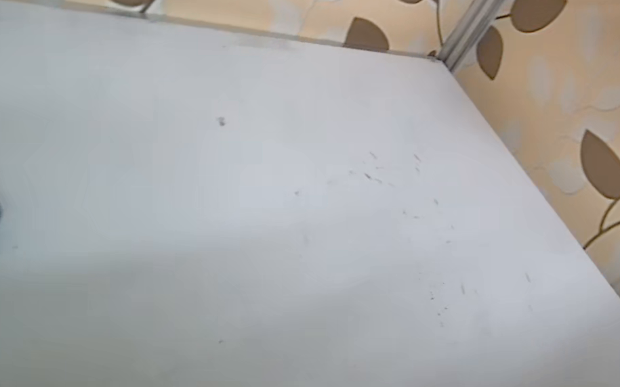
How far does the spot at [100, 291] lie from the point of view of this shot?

The spot at [100, 291] sits 325 millimeters from the camera.

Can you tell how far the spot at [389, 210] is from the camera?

Seen from the camera, the spot at [389, 210] lies at a depth of 481 millimeters.

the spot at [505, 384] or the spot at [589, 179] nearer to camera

Of the spot at [505, 384] and the spot at [589, 179], the shallower in depth is the spot at [505, 384].

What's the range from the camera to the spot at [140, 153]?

The spot at [140, 153] is at a depth of 406 millimeters.

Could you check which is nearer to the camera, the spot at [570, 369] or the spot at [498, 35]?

The nearer to the camera, of the spot at [570, 369] and the spot at [498, 35], is the spot at [570, 369].

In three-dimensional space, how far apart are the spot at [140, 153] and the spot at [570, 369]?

A string stretched from the spot at [140, 153] to the spot at [570, 369] would measure 461 millimeters.

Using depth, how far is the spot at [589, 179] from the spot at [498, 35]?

Between the spot at [589, 179] and the spot at [498, 35], the distance is 288 millimeters.

